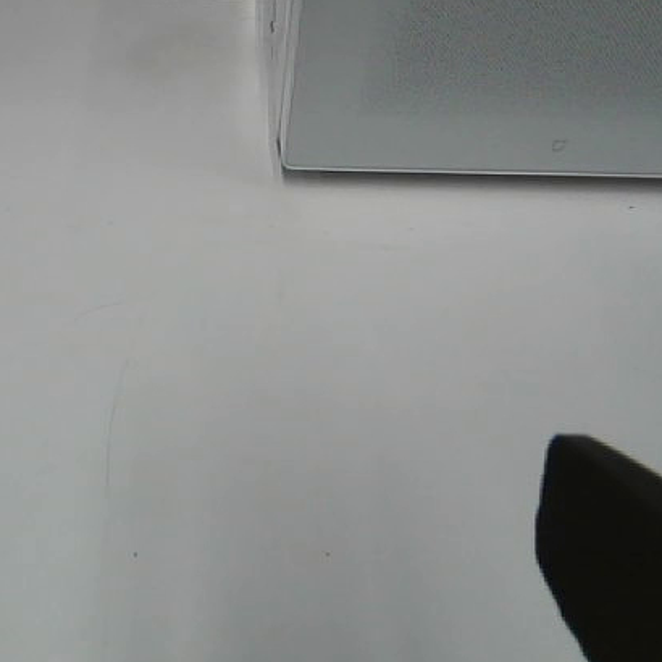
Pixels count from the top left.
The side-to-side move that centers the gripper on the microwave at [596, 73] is 9 inches to the right.
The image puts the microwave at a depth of 18 inches.
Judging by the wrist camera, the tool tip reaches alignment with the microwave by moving up.
